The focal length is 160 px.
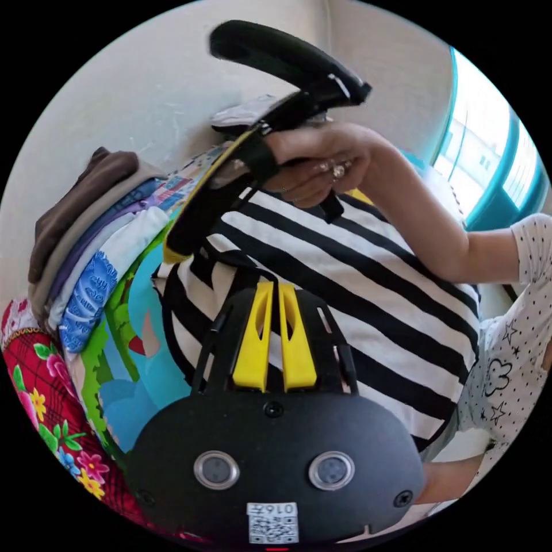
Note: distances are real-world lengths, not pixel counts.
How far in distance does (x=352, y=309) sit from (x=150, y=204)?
46.3 centimetres

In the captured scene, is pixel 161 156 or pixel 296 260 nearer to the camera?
pixel 296 260

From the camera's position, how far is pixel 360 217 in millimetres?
276

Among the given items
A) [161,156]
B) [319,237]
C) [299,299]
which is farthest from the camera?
[161,156]

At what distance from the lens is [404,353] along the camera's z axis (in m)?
0.16

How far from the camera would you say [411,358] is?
157 millimetres

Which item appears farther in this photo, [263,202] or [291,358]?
[263,202]

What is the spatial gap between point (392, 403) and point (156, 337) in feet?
1.16

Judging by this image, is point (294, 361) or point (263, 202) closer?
point (294, 361)

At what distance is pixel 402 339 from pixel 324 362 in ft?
0.61

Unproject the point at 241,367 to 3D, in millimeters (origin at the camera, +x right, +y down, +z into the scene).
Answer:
(-17, 38, 65)

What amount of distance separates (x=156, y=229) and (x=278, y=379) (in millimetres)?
373

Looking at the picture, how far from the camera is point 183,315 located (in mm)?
206

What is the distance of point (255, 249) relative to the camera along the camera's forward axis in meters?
0.26

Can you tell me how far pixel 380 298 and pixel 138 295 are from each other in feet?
1.39

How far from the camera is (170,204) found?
0.39m

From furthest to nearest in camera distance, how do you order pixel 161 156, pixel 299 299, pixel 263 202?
pixel 161 156
pixel 263 202
pixel 299 299

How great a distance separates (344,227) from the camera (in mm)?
268

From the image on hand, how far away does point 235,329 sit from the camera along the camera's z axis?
0.08m

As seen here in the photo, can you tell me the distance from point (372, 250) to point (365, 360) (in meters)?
0.17

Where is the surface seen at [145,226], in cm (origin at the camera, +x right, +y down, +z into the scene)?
(-28.6, -11.8, 26.4)

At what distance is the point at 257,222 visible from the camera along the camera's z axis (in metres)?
0.29

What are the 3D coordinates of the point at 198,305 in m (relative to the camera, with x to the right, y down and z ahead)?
(-0.115, 0.035, 0.216)
